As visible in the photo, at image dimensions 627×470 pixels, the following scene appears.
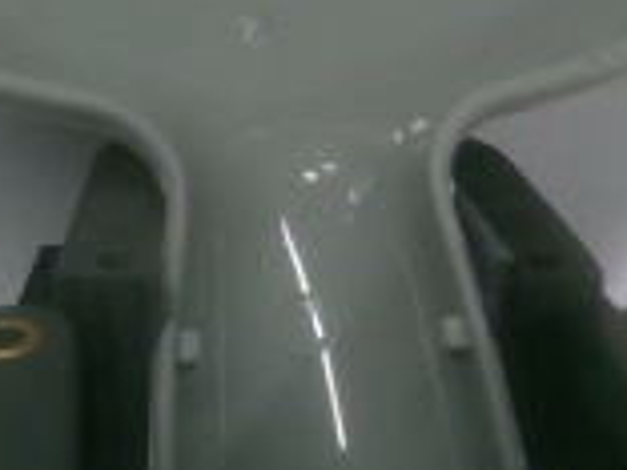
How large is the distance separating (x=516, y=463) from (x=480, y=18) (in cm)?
9.3

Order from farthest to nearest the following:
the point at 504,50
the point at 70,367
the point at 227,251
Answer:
the point at 504,50, the point at 227,251, the point at 70,367

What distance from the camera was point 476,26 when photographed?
0.474 feet

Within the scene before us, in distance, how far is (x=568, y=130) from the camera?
0.485ft

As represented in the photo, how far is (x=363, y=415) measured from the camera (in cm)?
8.0

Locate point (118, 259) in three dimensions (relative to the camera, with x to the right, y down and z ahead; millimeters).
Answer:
(-18, 2, 79)

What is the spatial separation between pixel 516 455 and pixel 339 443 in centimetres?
1.5

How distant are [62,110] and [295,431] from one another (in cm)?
4.0

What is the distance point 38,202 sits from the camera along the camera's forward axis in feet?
0.430

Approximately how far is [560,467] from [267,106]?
0.185 feet

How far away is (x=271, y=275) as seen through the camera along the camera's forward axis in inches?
3.43

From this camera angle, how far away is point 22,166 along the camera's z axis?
0.425 ft

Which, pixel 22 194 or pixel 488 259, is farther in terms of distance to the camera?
pixel 22 194

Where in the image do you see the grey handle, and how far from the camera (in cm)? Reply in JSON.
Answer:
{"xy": [327, 403], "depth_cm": 8.1}

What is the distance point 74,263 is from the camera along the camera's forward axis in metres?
0.076

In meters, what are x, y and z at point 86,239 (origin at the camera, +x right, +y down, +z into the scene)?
(-0.021, 0.000, 0.080)

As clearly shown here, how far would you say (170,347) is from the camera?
78 millimetres
